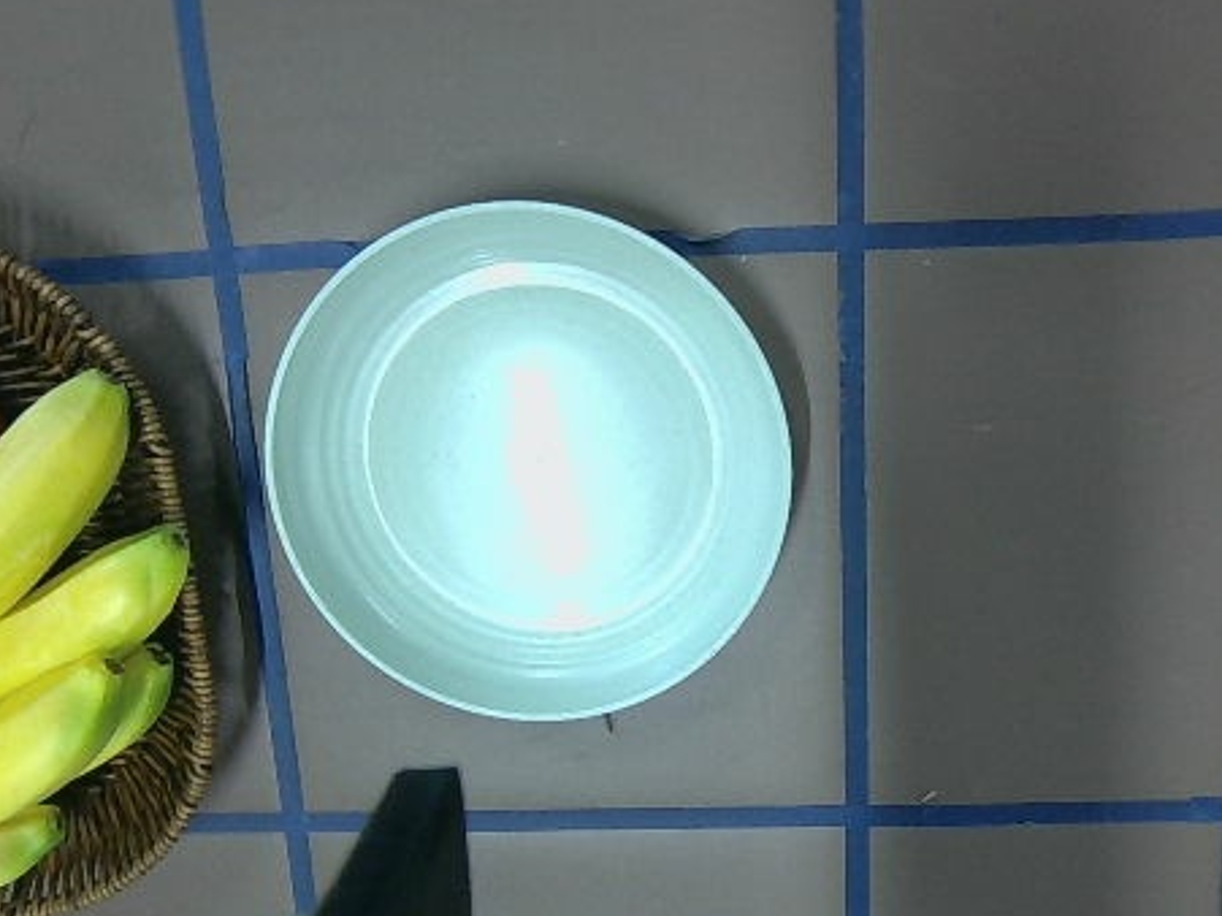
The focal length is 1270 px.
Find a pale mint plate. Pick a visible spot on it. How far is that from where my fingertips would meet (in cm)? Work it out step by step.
Where the fingertips would meet: pixel (845, 788), depth ≈ 15.9 cm
Pale mint plate: pixel (529, 451), depth ≈ 48.5 cm
Ahead = object depth - fingertip depth = 48.5 - 15.9 = 32.6 cm
Right of the fingertips ≈ -9.7 cm
Down from the fingertips ≈ -5.0 cm
Straight-line distance = √(ahead² + right² + down²) = √(32.6² + (-9.7)² + (-5.0)²) = 34.4 cm
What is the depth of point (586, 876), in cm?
53.7
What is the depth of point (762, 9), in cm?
44.8
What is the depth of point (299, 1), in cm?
45.3
